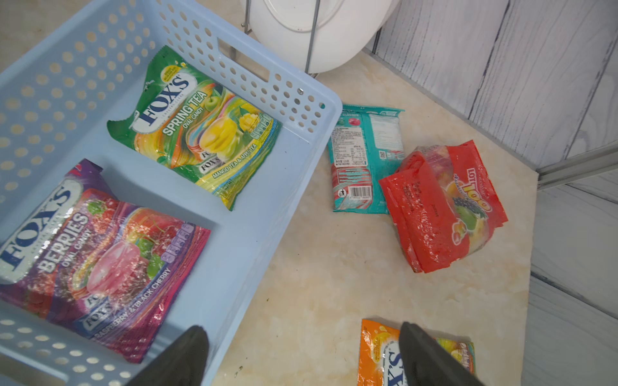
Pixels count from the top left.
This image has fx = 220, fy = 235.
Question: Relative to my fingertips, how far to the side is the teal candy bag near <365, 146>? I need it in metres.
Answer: 0.086 metres to the right

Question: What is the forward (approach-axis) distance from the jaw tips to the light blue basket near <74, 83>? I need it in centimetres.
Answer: 17.4 centimetres

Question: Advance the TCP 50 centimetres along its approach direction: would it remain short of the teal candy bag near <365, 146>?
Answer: No

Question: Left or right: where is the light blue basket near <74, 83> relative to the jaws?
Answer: Left

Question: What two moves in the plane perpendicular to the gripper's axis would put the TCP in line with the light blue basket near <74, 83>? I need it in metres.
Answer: 0.226 metres to the left, 0.093 metres up

